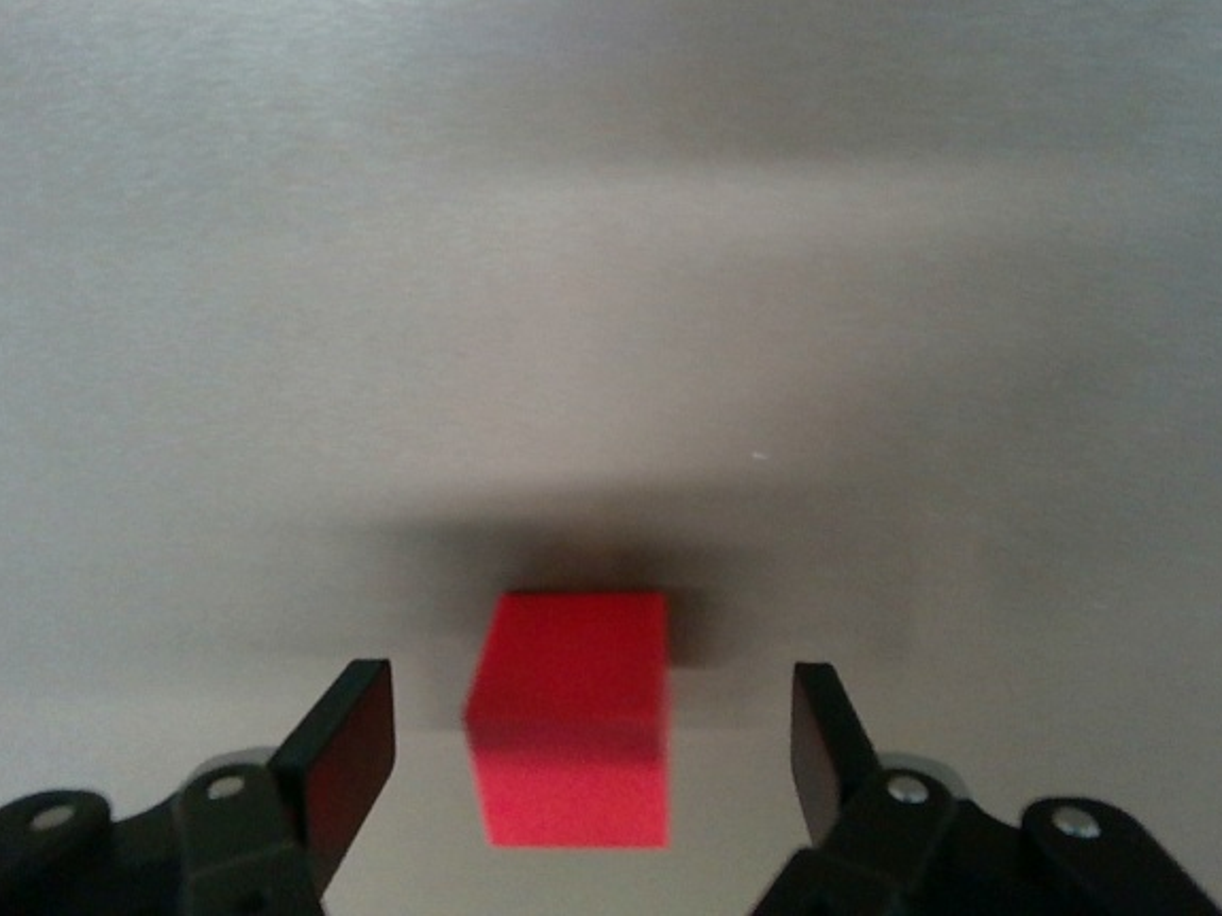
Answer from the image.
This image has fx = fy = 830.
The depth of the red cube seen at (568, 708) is 14.5 centimetres.
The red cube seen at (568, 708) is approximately 3.5 centimetres in width.
